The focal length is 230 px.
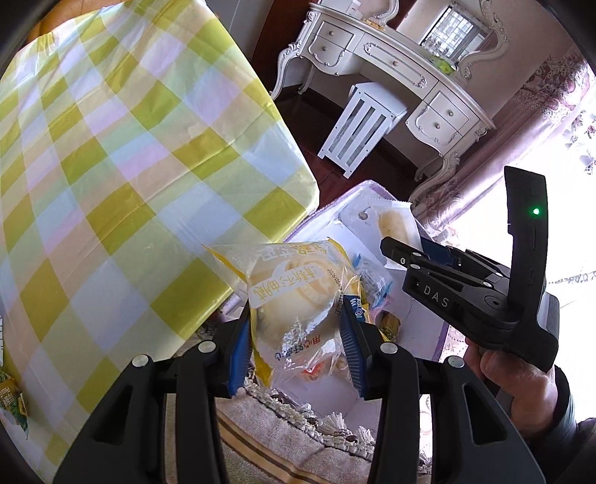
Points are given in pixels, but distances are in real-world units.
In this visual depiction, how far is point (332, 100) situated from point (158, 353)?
189.2 cm

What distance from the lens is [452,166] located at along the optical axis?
3.170ft

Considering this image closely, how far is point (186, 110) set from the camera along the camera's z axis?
213mm

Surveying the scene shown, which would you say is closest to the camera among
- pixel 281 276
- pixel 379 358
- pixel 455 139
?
pixel 379 358

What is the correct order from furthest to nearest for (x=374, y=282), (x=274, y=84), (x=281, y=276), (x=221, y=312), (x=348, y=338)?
(x=274, y=84) > (x=374, y=282) > (x=221, y=312) > (x=281, y=276) > (x=348, y=338)

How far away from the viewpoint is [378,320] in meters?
0.353

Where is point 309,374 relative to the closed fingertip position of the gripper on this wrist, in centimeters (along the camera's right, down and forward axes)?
(1.3, 11.7, 11.4)

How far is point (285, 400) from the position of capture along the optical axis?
165 millimetres

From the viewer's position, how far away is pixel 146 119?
0.666 feet

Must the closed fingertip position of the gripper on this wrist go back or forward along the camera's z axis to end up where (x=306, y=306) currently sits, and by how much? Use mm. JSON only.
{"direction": "back", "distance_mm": 22}

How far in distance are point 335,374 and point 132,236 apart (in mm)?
306

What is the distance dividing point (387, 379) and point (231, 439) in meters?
0.109

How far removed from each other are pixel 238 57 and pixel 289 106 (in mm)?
1498

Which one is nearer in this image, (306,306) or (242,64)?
(306,306)

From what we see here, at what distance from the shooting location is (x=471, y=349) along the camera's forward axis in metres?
0.124

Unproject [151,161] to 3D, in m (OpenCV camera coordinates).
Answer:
(-0.154, -0.090, 0.190)

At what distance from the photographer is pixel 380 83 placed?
110.5 centimetres

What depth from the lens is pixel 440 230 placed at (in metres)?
1.088

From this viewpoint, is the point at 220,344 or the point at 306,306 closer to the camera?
the point at 220,344

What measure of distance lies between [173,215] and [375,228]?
33.6 centimetres

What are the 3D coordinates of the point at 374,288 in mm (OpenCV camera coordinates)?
(122, 66, 352)

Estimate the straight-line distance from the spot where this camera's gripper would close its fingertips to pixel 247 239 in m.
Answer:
0.089

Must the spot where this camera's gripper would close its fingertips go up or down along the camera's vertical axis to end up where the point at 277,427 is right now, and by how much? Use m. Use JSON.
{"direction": "down", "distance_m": 0.086}

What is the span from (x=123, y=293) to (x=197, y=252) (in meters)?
0.071

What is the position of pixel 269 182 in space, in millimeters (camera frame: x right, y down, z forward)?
(-31, -69, 233)

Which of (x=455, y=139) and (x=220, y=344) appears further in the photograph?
(x=455, y=139)

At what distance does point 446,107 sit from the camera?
0.800 m
